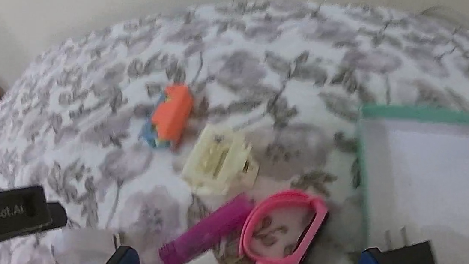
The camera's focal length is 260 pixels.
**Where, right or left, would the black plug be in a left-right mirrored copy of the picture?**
left

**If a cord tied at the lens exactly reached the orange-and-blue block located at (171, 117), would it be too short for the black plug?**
no

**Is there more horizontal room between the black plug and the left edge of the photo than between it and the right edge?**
yes

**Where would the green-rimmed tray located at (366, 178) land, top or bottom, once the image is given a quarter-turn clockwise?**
bottom

